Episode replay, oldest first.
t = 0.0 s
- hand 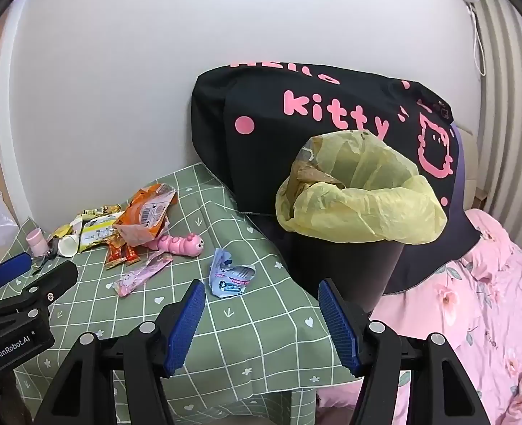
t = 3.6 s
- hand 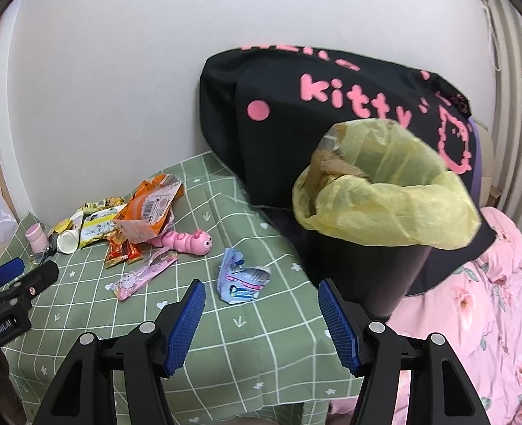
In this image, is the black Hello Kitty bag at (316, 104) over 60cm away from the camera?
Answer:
No
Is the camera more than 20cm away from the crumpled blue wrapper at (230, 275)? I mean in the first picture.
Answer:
Yes
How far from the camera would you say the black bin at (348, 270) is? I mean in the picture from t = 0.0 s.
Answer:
About 33.1cm
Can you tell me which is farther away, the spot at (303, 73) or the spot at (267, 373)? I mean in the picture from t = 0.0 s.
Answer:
The spot at (303, 73)
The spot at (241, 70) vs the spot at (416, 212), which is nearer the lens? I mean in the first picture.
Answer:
The spot at (416, 212)
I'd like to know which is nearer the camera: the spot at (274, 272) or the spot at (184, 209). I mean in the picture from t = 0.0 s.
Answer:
The spot at (274, 272)
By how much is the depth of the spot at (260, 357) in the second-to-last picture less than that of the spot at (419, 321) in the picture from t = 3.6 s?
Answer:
9.9cm
